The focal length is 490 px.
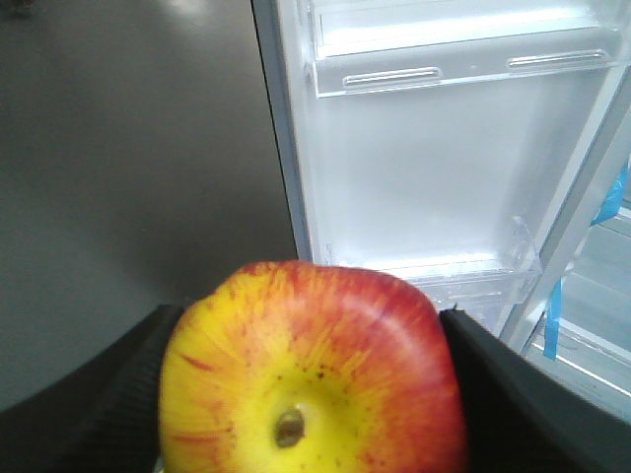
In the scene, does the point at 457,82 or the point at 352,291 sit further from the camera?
the point at 457,82

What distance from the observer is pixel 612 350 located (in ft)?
3.181

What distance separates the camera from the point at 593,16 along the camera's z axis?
0.442 m

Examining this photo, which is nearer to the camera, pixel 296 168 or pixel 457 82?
pixel 457 82

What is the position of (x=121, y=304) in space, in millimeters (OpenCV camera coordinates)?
(-430, 189, 1096)

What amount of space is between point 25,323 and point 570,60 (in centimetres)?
118.3

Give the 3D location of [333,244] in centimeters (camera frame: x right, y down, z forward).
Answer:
(2.6, 3.3, 65.6)

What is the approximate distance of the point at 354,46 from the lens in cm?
44.3

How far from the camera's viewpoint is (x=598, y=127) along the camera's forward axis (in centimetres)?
53.0

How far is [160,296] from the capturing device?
1086 mm

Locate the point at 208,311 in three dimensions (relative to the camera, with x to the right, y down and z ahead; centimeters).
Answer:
(-2.2, 1.9, 10.0)

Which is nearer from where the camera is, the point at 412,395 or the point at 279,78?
the point at 412,395

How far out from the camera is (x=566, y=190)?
591 millimetres

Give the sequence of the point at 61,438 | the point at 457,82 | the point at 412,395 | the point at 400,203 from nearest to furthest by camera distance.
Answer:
the point at 61,438 < the point at 412,395 < the point at 457,82 < the point at 400,203

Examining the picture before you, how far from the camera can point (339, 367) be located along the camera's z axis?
9.5cm

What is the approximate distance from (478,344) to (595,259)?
4.105ft

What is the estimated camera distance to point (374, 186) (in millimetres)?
599

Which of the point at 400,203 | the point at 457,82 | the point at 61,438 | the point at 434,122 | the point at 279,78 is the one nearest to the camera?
the point at 61,438

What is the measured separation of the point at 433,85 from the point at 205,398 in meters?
0.371

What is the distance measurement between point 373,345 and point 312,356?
12 mm

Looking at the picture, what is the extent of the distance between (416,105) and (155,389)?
0.471 m

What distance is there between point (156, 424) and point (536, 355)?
47.08 inches

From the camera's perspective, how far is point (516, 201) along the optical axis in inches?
25.40
